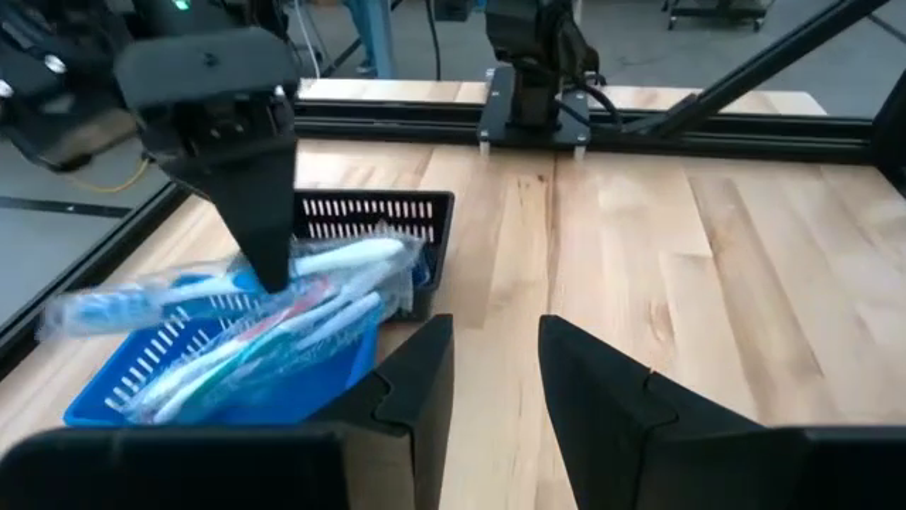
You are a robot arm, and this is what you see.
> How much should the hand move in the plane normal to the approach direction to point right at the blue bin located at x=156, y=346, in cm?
20.5cm left / 9.8cm down
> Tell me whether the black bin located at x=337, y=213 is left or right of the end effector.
left
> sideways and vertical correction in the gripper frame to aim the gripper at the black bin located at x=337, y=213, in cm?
11.6cm left / 4.4cm down
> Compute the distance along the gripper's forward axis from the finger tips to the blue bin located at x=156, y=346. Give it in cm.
16.0cm
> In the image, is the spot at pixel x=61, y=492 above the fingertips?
no
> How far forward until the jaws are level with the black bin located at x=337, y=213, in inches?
11.6in
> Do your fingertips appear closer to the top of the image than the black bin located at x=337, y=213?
no
